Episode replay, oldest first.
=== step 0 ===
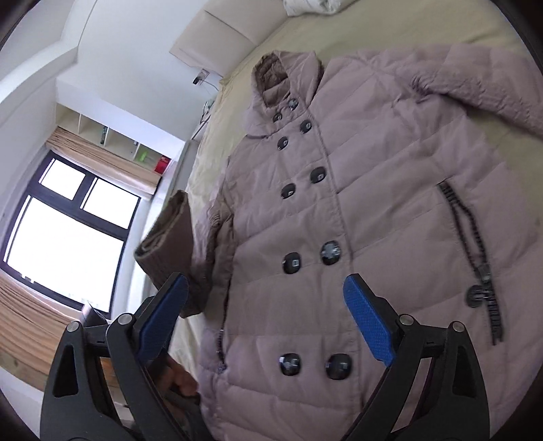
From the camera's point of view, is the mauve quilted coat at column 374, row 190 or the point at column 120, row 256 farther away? The point at column 120, row 256 is further away.
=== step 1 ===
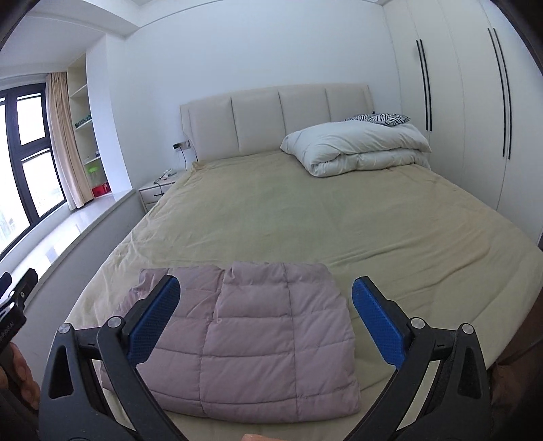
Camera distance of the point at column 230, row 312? Close to 36.2 centimetres.
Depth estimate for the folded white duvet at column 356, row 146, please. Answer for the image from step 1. Roughly 88.8 centimetres.
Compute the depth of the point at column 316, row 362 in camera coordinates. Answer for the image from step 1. It's about 25.7 centimetres away.
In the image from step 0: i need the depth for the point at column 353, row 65 It's roughly 29.9 centimetres from the lens.
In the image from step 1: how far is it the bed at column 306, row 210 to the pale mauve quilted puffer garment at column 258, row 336 That's roughly 51.1 centimetres.
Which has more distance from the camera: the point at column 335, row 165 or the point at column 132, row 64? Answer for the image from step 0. the point at column 132, row 64
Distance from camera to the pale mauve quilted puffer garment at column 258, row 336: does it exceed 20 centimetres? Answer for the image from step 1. Yes
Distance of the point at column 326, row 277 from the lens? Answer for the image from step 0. I'd estimate 21.6 centimetres.
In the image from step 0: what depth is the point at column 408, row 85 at It's about 20.0 centimetres away.
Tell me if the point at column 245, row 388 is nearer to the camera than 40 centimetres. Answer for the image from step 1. Yes
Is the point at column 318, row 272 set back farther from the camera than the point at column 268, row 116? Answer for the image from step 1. No
